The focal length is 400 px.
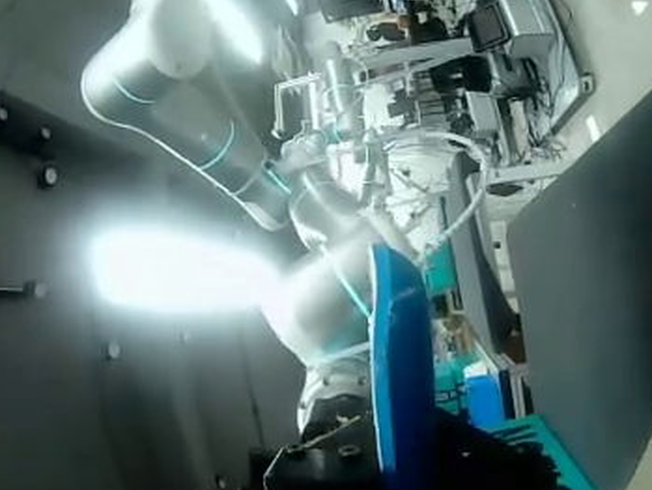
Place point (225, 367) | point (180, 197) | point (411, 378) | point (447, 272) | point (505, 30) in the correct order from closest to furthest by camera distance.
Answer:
point (411, 378) → point (505, 30) → point (447, 272) → point (180, 197) → point (225, 367)

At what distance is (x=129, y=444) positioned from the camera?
218.6 cm

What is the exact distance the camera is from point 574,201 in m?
0.312

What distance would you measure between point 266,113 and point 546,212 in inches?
201.52

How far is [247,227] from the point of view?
428.5cm

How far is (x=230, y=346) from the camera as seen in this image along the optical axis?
12.650ft

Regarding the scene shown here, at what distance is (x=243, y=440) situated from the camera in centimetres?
361.8

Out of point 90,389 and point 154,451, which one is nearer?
point 90,389

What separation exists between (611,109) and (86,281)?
9.798 feet

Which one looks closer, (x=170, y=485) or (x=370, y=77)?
(x=370, y=77)

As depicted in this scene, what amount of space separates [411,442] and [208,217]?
12.388 feet

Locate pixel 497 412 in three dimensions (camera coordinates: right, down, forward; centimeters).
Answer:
(60.1, 61.1, 124.1)

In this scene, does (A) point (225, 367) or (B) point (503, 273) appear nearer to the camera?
(B) point (503, 273)

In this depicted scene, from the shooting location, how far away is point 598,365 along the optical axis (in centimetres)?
30.0

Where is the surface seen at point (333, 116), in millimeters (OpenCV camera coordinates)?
(17, -590, 1770)

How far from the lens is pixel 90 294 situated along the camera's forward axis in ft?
7.395

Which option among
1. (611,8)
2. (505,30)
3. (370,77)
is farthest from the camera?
(370,77)

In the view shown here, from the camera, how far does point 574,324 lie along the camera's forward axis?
0.358m

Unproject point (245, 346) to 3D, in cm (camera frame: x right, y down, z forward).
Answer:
(-89.9, 107.4, 413.6)

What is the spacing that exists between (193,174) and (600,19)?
3.277 meters

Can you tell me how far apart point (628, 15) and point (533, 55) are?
669mm

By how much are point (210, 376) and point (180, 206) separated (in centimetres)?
153.8

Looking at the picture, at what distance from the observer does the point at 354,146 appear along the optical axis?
1.919 metres
